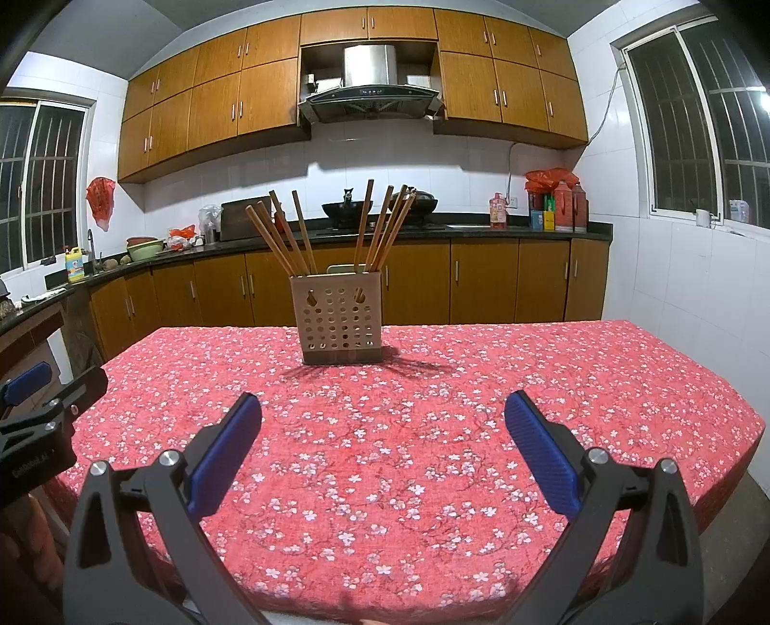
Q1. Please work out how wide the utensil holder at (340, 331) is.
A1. 13.0 cm.

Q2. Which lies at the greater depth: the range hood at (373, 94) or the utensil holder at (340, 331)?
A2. The range hood.

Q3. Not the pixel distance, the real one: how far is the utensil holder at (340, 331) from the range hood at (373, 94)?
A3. 162.1 cm.

